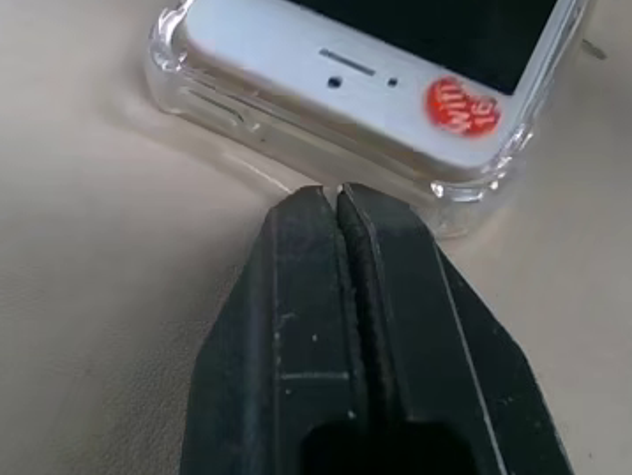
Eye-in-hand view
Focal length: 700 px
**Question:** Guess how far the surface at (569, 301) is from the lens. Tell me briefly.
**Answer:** Roughly 0.107 metres from the viewpoint.

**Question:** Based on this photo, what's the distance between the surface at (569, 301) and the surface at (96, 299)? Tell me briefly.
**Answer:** About 0.069 metres, straight-line.

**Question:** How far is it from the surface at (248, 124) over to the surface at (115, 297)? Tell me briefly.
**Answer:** Looks like 0.033 metres.

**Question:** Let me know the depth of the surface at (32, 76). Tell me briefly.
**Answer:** It's roughly 0.111 metres from the lens.

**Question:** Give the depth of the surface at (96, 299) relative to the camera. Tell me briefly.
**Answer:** Roughly 0.096 metres from the viewpoint.

